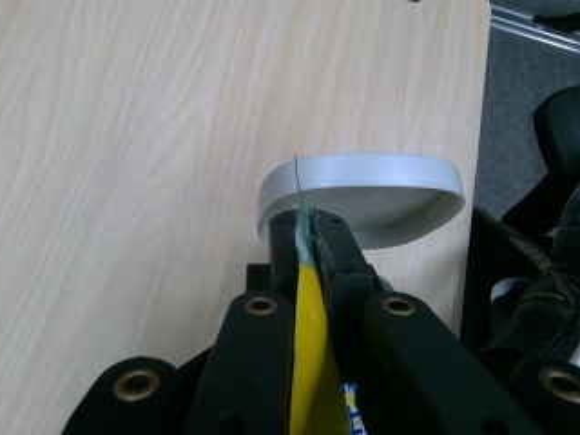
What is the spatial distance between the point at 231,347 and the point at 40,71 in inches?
13.58

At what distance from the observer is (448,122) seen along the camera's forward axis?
0.35 m

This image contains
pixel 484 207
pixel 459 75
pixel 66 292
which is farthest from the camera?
pixel 484 207

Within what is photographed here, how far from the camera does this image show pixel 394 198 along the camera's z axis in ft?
0.52

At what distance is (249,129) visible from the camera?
1.054ft

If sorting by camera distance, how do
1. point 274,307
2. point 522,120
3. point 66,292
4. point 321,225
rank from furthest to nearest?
point 522,120 → point 66,292 → point 321,225 → point 274,307

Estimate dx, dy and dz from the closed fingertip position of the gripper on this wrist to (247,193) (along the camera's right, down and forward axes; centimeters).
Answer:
(-3.7, -2.7, 19.2)

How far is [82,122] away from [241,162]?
130 millimetres

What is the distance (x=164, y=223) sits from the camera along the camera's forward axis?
0.953ft

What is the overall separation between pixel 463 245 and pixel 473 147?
8.9 centimetres

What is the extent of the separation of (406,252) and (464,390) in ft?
0.89

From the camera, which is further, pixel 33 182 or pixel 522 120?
pixel 522 120

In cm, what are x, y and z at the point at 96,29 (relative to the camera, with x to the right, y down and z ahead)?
(-16.5, -16.1, 32.7)

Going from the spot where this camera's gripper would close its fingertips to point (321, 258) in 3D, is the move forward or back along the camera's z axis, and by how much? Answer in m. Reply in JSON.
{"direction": "back", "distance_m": 0.022}

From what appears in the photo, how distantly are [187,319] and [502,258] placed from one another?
0.946 feet

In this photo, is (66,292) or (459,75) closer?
(66,292)

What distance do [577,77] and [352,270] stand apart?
1539mm

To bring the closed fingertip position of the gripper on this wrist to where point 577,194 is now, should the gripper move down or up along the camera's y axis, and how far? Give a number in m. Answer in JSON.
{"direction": "up", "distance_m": 0.022}

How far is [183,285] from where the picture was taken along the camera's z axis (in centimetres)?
28.0

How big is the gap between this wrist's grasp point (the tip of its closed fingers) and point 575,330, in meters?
0.18

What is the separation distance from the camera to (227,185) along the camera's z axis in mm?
306

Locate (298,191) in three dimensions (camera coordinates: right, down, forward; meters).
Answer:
(0.002, -0.007, 0.112)

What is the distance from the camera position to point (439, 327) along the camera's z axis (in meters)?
0.07

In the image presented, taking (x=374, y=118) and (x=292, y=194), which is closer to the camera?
(x=292, y=194)

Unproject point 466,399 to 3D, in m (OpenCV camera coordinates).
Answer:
(0.023, 0.023, 0.051)

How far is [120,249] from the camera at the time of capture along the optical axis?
0.922 feet

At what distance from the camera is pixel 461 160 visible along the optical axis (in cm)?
34.2
